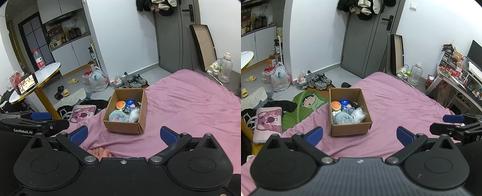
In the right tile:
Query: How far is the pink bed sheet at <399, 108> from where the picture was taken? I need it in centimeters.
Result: 63.2cm
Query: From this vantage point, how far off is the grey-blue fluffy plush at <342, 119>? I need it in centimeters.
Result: 42.2cm
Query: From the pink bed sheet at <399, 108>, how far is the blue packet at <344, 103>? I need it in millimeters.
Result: 319mm
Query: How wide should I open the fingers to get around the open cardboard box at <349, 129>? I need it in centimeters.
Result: 16.3cm
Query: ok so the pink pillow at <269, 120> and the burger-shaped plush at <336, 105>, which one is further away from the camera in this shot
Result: the pink pillow
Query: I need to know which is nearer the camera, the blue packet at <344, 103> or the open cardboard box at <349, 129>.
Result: the open cardboard box
